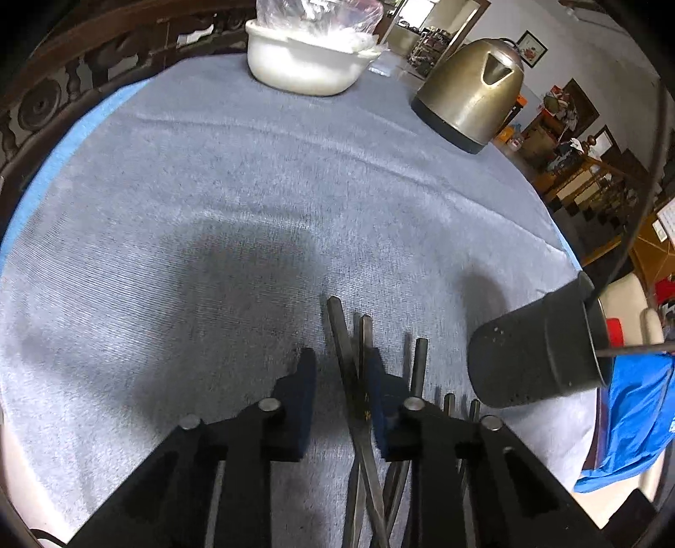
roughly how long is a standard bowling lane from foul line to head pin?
It's 60 feet, or about 18.3 metres.
What's the z-distance of the brass-coloured kettle at (468,93) from the camera? Use a full sentence.
From the viewpoint of this photo, the brass-coloured kettle at (468,93) is 0.267 meters away.
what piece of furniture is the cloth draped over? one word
Table
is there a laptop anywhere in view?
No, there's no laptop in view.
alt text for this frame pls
A gripper over a cloth-covered table with chopsticks, a dark cup-shaped container, a metallic kettle and a white bowl.
The grey tablecloth at (211,190) to the brass-coloured kettle at (468,93), how far? Use a full sentence.
The direct distance between the grey tablecloth at (211,190) and the brass-coloured kettle at (468,93) works out to 0.380 meters.
